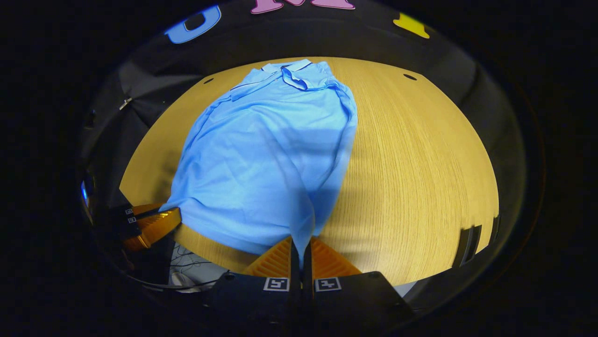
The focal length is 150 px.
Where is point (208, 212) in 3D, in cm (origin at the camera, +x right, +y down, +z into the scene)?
(-11.6, 5.8, 15.9)

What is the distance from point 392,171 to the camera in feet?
0.55

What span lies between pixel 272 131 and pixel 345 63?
1.580 ft

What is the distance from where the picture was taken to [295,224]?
5.71 inches

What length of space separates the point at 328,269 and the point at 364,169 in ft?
0.45

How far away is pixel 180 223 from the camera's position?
16.0 centimetres

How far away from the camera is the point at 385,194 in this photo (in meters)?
0.15

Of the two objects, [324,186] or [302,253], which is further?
[324,186]

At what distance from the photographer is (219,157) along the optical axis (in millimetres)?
198

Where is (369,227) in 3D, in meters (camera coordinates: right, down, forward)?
(0.074, 0.067, 0.138)

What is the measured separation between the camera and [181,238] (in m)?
0.15

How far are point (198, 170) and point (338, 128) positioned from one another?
8.83 inches

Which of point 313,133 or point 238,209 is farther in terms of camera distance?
point 313,133

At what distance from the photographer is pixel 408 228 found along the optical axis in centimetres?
12.8

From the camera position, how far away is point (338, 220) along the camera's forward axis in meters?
0.15

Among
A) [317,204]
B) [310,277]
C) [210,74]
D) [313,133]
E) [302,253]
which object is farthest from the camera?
[210,74]

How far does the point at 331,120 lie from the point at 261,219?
18.7 centimetres

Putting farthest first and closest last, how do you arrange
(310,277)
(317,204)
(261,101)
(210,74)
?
1. (210,74)
2. (261,101)
3. (317,204)
4. (310,277)

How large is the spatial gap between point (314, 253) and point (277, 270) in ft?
0.12

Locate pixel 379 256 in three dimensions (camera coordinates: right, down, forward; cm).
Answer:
(8.5, 10.1, 11.9)

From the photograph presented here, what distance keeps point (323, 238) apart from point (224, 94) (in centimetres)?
40.7

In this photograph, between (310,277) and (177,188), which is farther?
(177,188)

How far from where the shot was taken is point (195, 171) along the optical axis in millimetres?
190
